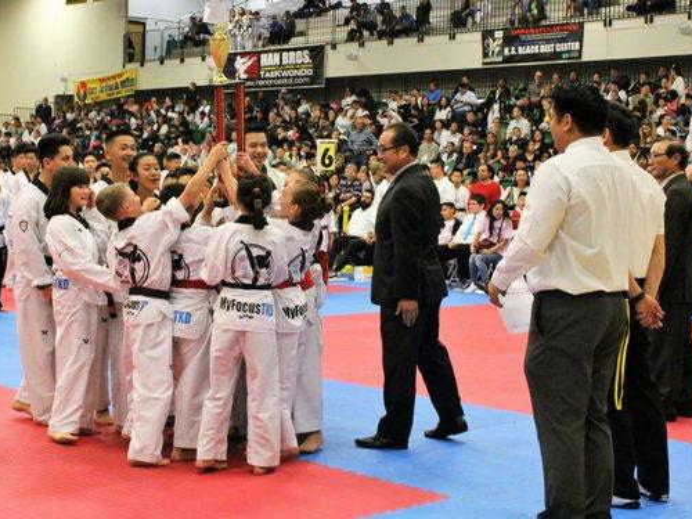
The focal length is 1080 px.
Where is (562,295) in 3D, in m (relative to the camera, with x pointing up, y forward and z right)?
(-0.16, 4.72, 0.94)

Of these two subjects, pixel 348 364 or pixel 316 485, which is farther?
pixel 348 364

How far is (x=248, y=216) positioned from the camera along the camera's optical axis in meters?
6.31

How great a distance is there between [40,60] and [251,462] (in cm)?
3567

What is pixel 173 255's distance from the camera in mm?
6547

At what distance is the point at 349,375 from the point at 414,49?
1974 centimetres

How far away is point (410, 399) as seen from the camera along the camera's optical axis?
686 cm

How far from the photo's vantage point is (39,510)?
219 inches

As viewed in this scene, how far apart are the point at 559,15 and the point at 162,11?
55.6 ft

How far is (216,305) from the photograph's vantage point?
6375mm

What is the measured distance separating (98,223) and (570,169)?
12.8 ft

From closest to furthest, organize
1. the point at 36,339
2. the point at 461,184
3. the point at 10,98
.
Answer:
the point at 36,339 < the point at 461,184 < the point at 10,98

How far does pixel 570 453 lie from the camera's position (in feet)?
15.5

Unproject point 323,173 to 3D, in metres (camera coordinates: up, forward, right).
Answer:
(1.54, 19.48, -0.41)

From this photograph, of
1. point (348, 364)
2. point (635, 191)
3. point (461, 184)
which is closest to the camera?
point (635, 191)

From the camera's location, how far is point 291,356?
6.63 meters

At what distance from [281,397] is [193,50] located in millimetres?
29208

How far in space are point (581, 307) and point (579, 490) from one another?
795mm

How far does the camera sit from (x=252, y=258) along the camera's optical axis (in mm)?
6246

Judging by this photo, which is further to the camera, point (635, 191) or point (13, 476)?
point (13, 476)

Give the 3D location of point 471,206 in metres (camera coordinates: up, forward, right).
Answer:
(0.86, 17.64, 2.04)

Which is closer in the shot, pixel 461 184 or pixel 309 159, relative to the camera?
pixel 461 184

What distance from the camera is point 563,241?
4.71m
